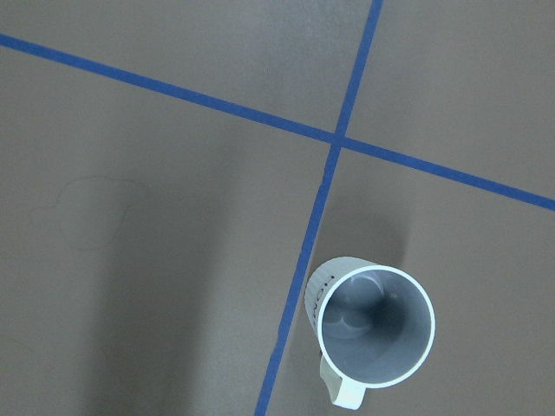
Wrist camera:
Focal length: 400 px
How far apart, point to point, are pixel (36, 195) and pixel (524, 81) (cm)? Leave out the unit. 46.9
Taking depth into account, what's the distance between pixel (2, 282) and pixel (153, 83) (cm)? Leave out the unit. 22.3
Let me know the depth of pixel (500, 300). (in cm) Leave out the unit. 38.3
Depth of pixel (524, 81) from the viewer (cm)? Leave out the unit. 38.7
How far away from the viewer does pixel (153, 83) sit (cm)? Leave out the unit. 36.6
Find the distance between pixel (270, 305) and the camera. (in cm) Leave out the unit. 37.0
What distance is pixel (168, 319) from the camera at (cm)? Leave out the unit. 36.4
